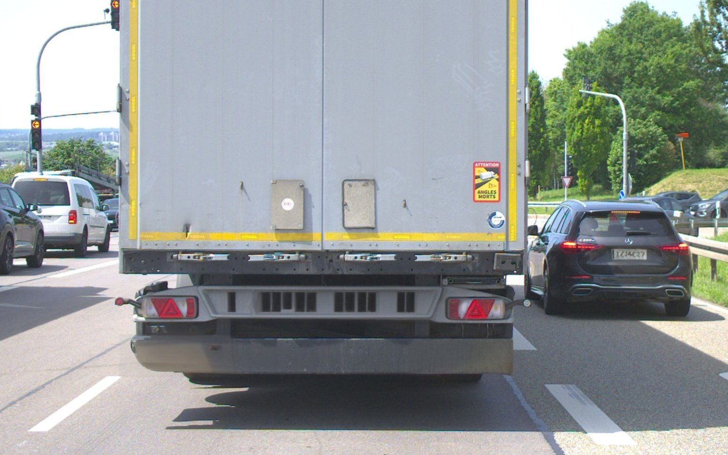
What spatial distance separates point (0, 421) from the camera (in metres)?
10.5

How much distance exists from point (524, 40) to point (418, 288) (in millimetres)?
3178

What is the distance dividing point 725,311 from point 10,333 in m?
9.60

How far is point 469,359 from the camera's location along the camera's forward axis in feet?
32.0

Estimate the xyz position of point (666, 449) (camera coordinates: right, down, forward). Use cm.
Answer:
(183, 133, 958)

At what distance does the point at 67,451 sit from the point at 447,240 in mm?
2582

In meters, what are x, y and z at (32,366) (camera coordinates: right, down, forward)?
(-2.82, 1.18, 13.49)

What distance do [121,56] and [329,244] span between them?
1.70 meters

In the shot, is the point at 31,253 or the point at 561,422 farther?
the point at 31,253

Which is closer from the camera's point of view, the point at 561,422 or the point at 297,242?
the point at 297,242

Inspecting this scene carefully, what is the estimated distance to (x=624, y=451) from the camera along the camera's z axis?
374 inches

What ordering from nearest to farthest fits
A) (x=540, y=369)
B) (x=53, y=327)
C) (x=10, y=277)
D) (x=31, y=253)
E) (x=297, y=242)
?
(x=297, y=242) < (x=540, y=369) < (x=53, y=327) < (x=10, y=277) < (x=31, y=253)

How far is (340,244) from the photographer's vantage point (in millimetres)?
9673

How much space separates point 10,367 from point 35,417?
284cm

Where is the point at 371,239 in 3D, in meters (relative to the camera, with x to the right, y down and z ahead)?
(0.05, 0.07, 9.67)

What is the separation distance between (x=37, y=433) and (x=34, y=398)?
5.71 feet

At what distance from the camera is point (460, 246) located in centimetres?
962

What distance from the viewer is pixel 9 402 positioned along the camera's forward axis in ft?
37.0

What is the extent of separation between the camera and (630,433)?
33.7 feet

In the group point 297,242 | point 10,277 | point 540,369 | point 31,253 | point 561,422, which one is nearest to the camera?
point 297,242

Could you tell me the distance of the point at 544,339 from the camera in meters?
16.8

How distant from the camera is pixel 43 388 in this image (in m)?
12.2

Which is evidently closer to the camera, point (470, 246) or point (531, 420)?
point (470, 246)
